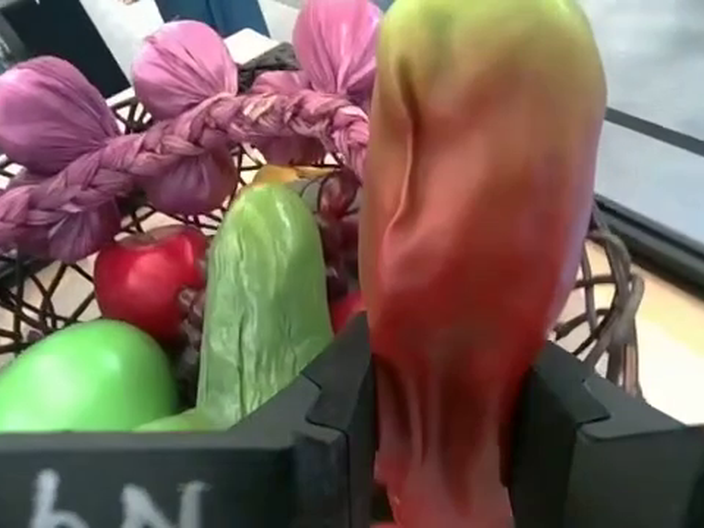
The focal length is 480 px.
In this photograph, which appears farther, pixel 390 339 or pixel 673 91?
pixel 673 91

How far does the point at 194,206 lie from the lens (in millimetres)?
245

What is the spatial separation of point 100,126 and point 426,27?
194 mm

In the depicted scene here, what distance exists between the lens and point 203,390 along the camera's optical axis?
0.14m

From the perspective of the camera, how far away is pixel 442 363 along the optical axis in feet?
0.26

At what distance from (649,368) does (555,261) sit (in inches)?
7.87

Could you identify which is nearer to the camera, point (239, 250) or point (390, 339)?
point (390, 339)

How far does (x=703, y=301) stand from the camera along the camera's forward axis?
0.791 feet

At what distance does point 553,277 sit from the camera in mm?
73

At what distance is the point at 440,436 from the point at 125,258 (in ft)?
0.65

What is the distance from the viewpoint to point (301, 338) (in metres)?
0.14

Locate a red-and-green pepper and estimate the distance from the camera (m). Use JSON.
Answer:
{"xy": [477, 192], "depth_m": 0.069}

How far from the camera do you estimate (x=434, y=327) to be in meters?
0.08

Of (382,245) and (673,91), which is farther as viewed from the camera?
(673,91)

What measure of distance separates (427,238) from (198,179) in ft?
0.62

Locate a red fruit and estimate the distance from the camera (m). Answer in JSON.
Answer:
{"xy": [148, 279], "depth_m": 0.234}

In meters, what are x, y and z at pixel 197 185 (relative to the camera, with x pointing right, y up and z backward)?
(-0.075, 0.039, -0.237)

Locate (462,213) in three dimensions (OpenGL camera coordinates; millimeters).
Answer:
(17, 8, -70)

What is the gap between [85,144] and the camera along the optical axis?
8.31 inches
